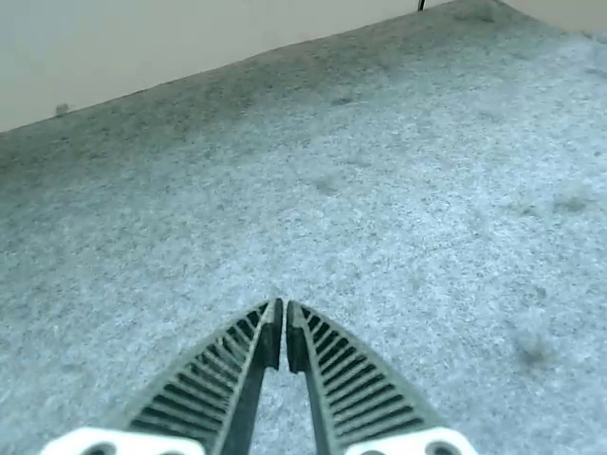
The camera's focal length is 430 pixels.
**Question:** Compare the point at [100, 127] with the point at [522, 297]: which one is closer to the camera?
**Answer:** The point at [522, 297]

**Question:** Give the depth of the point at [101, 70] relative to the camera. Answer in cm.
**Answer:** Around 37.8 centimetres

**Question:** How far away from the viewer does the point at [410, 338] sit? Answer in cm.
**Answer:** Around 20.4 centimetres

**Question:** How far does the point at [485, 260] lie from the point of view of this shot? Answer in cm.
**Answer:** Around 23.4 centimetres

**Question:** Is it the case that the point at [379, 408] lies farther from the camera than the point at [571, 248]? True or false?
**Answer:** False

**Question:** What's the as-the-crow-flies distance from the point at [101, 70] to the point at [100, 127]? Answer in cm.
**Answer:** Around 5.7 centimetres

